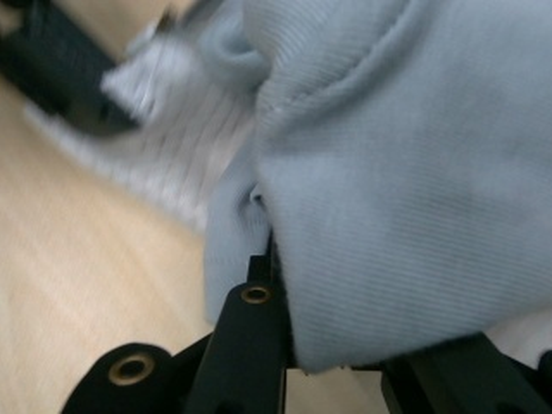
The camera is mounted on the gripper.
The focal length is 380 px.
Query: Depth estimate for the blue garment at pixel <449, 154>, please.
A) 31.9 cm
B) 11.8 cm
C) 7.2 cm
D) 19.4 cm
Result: C
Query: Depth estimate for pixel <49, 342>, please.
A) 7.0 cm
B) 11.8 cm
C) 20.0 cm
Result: B
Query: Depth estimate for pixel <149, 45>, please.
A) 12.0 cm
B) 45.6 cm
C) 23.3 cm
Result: A
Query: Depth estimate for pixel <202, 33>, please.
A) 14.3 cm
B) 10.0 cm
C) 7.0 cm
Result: B
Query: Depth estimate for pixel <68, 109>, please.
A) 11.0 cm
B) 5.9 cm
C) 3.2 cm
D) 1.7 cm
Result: A
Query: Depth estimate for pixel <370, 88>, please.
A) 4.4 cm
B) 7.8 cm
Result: B
